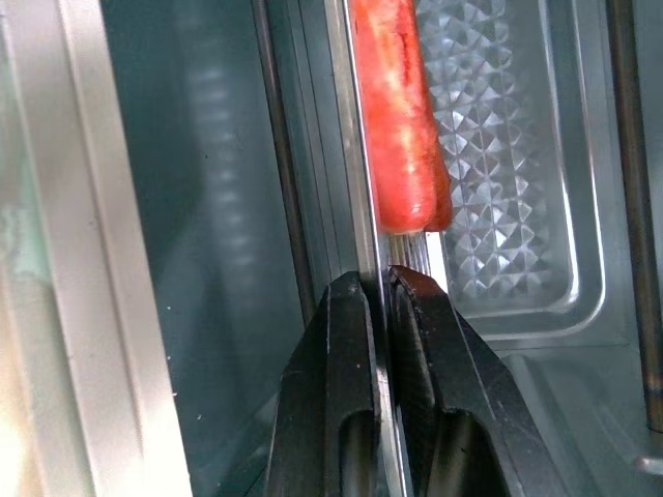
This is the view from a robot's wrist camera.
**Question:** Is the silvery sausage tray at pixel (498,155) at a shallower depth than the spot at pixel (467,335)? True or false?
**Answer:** false

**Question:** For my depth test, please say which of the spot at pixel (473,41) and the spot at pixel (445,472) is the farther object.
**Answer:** the spot at pixel (473,41)

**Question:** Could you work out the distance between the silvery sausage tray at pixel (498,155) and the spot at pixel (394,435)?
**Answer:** 0.217 m

